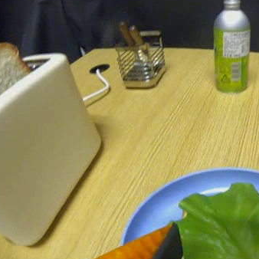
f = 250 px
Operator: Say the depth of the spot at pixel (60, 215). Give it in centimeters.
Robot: about 29.9 cm
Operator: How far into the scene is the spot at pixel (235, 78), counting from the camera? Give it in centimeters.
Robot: about 39.9 cm
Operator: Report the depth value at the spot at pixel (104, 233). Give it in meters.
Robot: about 0.261 m
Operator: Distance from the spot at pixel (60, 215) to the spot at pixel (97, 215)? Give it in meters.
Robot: about 0.056 m
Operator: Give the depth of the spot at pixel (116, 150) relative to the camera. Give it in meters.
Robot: about 0.369 m
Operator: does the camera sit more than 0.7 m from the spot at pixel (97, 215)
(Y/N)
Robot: N
